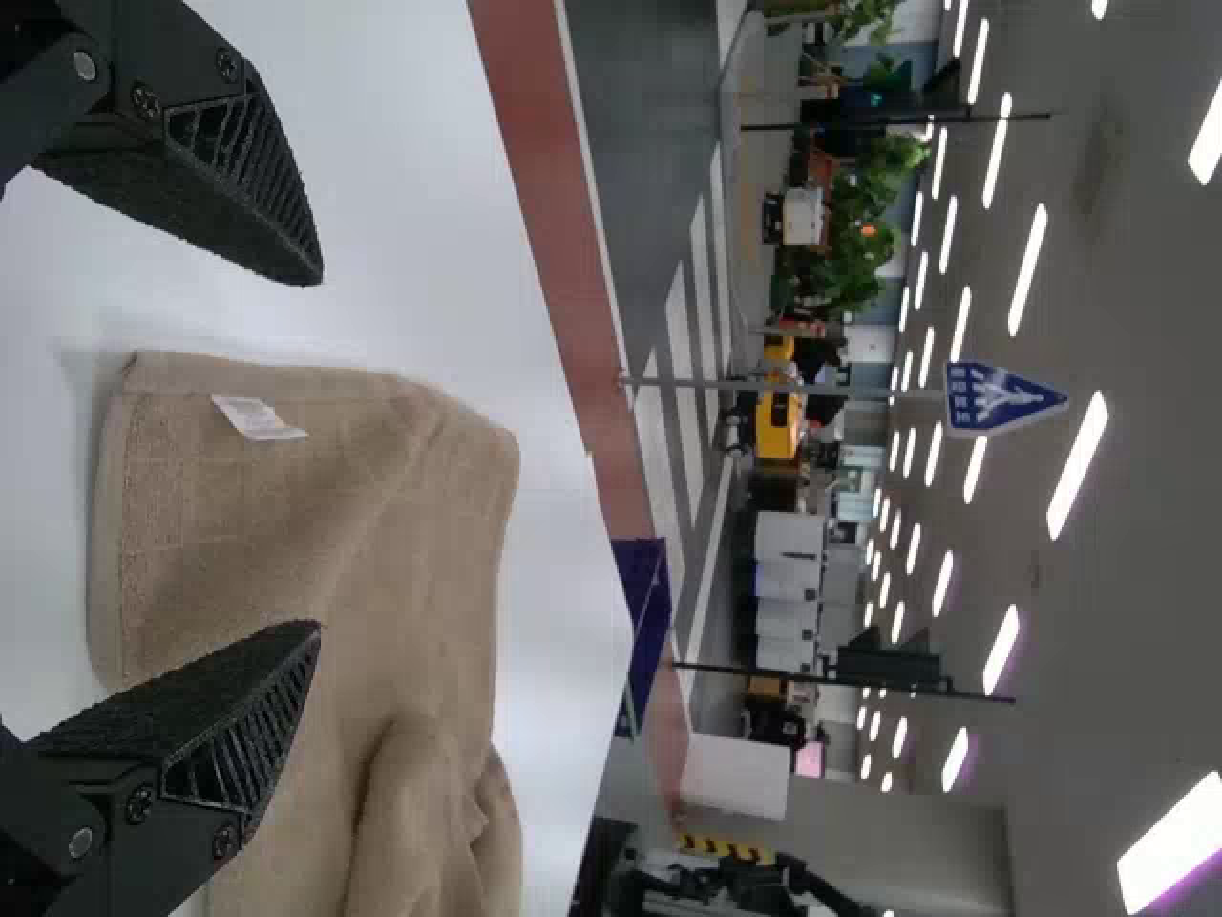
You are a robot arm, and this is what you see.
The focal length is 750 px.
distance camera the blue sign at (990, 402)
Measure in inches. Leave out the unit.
127.1

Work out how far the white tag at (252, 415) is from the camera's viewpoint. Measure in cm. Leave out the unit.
30.3

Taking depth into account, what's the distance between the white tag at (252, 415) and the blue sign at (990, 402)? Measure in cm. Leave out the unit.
343.5

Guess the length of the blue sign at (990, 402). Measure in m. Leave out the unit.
0.491

